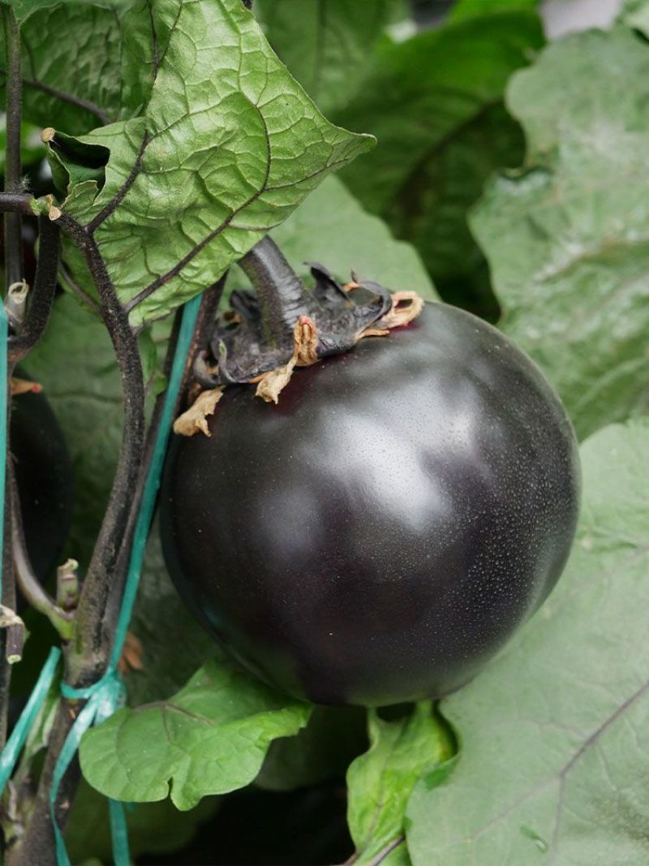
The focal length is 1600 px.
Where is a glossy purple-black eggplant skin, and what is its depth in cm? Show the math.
Pixel: (376, 515)
Opposite edges: (195, 612), (562, 411)
Size in pixels = sqrt((562 - 195)**2 + (612 - 411)**2) = 418 px
True size ~ 12.0 cm
Distance = focal length * true size / size in pixels = 1600 * 12.0 / 418 = 45.9 cm
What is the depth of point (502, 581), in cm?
46.2
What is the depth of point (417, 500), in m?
0.45
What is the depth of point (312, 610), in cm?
45.2
